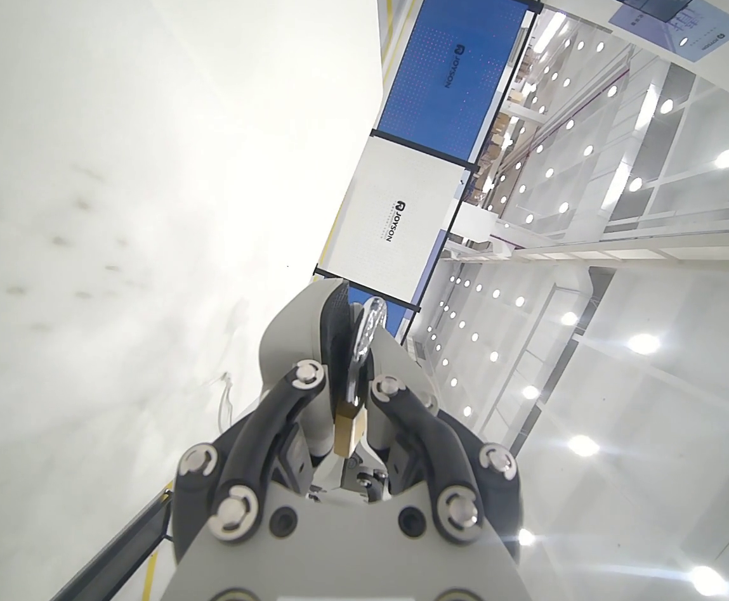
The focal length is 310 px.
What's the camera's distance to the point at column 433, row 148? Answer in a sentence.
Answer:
Its depth is about 9 feet.
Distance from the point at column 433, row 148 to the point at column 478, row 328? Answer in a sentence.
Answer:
That's roughly 37 feet.
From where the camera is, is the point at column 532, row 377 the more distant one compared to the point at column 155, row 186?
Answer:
Yes
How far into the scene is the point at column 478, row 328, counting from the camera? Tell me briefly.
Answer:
Maybe 42 feet.
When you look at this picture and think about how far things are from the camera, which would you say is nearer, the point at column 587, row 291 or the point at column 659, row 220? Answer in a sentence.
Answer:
The point at column 659, row 220 is the nearer one.
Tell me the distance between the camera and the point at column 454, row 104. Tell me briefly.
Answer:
Somewhere near 9 feet.
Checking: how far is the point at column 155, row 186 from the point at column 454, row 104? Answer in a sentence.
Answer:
They're about 10 feet apart.
